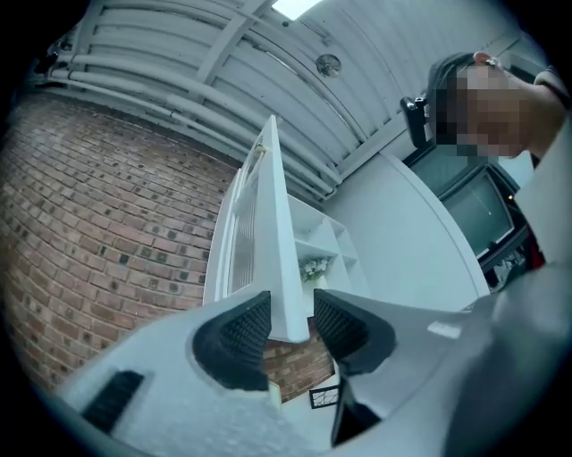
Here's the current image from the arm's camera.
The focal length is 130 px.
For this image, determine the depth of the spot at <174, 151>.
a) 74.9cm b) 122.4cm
a) 74.9cm

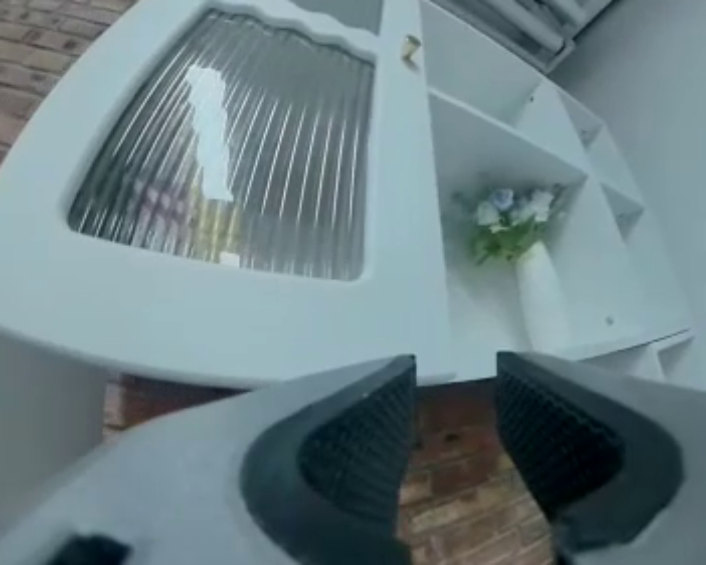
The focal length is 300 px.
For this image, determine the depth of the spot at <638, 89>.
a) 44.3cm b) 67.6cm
b) 67.6cm

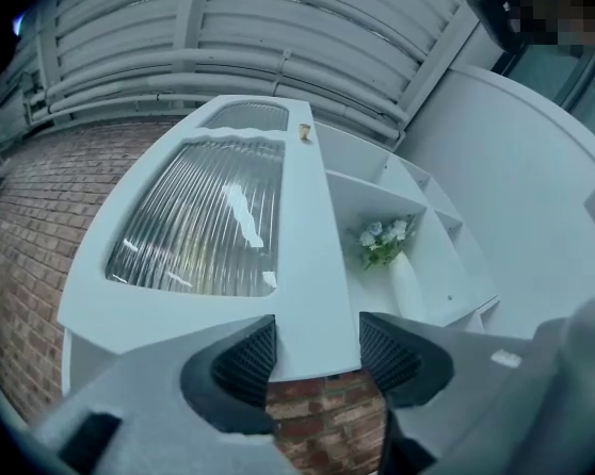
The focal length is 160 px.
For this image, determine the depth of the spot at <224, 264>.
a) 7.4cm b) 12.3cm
b) 12.3cm

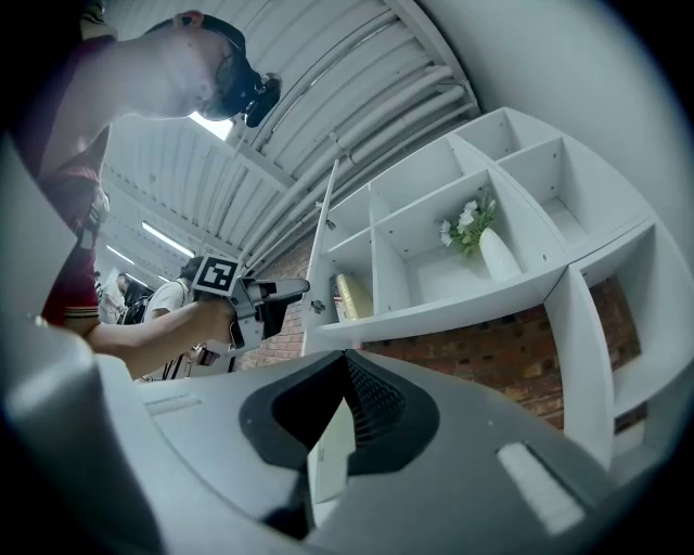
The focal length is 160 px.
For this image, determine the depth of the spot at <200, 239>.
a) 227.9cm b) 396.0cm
a) 227.9cm

